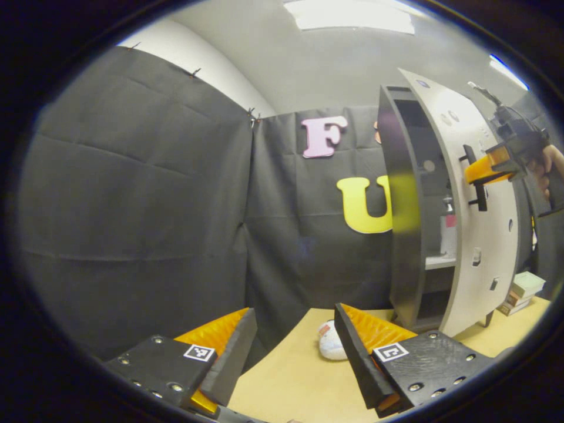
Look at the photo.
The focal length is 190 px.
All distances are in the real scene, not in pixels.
<question>I want to know how far the point at 382,158 is from the point at 398,161. Tell me briefly.</question>
<answer>Straight line: 451 mm.</answer>
<question>Compare the depth of the point at 389,153 and the point at 382,158; which is closer to the camera? Tell me briefly.</question>
<answer>the point at 389,153</answer>
<question>What distance is the point at 180,187 from the camera at? Answer in a sentence.</question>
<answer>It's roughly 737 mm from the lens.</answer>
<question>How far is the point at 180,187 to the point at 409,281? Tell me briefly.</question>
<answer>About 954 mm, straight-line.</answer>
<question>Which lies at a shorter distance from the camera: the point at 409,281 or the point at 398,161? Answer in a sentence.</question>
<answer>It looks like the point at 409,281 is nearer.</answer>
<question>How far from the camera would you say the point at 294,114 is? Tell me briefly.</question>
<answer>Depth: 1212 mm.</answer>
